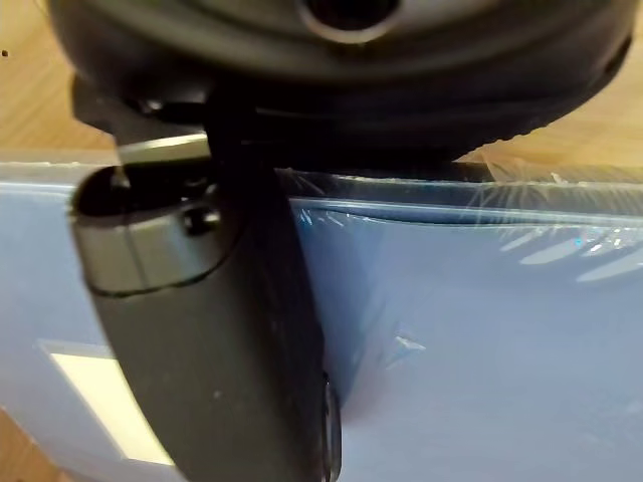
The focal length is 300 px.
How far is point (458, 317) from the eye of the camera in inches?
3.27

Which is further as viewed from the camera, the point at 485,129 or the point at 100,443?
the point at 100,443

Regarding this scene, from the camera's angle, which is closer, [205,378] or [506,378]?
[205,378]

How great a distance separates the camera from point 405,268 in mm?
79

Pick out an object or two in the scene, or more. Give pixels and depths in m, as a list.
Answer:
- white label (100,402): 0.136 m

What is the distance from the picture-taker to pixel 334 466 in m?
0.10

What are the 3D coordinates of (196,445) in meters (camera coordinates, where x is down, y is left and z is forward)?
(0.043, 0.029, 0.066)

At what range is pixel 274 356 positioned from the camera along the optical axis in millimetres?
60

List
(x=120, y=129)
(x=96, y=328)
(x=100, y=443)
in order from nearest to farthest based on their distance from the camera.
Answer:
(x=120, y=129)
(x=96, y=328)
(x=100, y=443)

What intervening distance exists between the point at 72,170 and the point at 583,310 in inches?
5.59

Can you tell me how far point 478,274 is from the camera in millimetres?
76

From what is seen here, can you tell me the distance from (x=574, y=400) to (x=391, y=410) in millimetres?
56

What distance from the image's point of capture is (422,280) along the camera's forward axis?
79mm

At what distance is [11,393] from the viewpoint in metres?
0.14

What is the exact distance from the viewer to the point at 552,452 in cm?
10.9

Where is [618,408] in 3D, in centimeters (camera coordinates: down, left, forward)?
(5.0, -9.0, 9.2)

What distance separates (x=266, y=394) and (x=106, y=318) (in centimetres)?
3.3

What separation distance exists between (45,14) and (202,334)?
31.2 centimetres
